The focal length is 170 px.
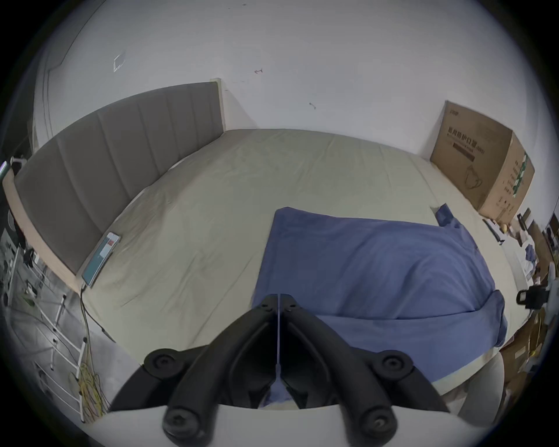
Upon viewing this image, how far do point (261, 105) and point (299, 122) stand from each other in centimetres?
26.6

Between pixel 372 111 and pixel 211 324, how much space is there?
1197 mm

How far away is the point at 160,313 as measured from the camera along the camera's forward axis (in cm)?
19.3

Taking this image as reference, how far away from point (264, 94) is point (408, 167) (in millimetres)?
907

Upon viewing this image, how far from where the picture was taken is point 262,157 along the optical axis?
0.589 meters

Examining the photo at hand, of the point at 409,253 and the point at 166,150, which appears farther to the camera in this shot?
the point at 166,150

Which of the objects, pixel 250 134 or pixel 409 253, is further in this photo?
pixel 250 134

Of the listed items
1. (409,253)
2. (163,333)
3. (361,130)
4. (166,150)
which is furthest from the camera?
(361,130)

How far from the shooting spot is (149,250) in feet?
0.925

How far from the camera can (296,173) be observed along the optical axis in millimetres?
494

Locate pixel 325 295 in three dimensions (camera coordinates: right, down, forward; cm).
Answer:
(6.5, 10.4, 21.9)

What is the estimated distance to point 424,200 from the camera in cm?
42.0

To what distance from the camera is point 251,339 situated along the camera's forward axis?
0.062 metres

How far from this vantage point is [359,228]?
317mm

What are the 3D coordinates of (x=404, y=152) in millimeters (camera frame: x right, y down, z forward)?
(790, -451, 788)

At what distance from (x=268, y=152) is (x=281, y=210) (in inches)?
14.77

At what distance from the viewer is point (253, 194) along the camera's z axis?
0.414 meters

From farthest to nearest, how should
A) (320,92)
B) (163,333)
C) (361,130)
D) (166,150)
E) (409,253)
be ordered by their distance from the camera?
(361,130) > (320,92) > (166,150) > (409,253) > (163,333)

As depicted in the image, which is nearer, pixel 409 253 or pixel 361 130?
pixel 409 253

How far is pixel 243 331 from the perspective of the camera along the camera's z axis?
2.54 inches

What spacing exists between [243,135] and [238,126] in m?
0.231

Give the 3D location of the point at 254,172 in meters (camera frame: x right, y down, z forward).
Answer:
(-0.079, -0.162, 0.501)

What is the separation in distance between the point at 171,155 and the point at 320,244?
27.31 inches
